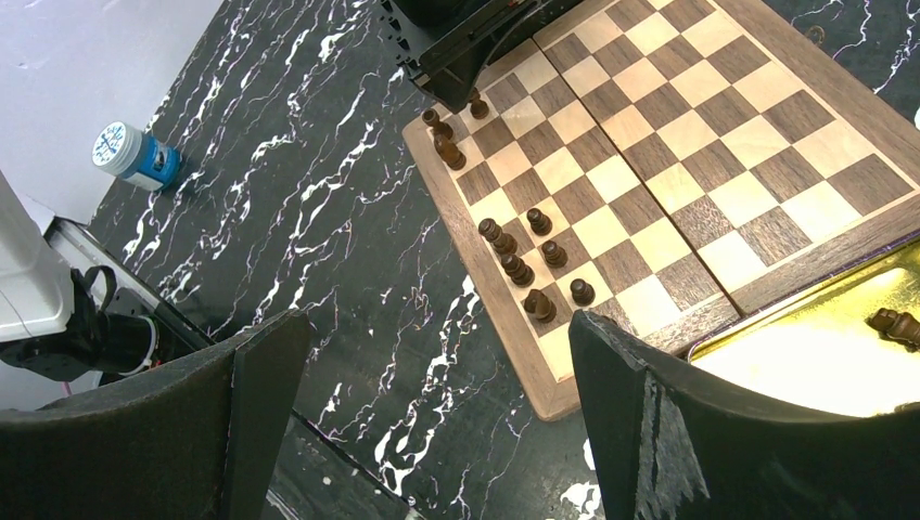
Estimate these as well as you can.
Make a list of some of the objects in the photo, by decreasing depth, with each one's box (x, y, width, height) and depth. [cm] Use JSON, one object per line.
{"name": "blue plastic jar", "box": [92, 121, 89, 71], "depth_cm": 54.2}
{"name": "brown wooden chess piece", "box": [434, 134, 33, 36], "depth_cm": 37.8}
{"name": "brown wooden chess piece", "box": [478, 218, 40, 37], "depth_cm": 34.7}
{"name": "brown wooden chess piece", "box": [526, 208, 26, 28], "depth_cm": 34.1}
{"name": "brown wooden chess piece", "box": [541, 240, 26, 28], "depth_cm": 32.7}
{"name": "brown wooden chess piece", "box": [500, 253, 35, 34], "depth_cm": 32.6}
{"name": "wooden chessboard", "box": [404, 0, 516, 420], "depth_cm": 32.3}
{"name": "brown wooden chess piece", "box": [570, 278, 26, 29], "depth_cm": 31.4}
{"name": "brown wooden chess piece", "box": [523, 289, 34, 34], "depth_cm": 30.2}
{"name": "yellow tray", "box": [692, 242, 228, 175], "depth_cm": 28.3}

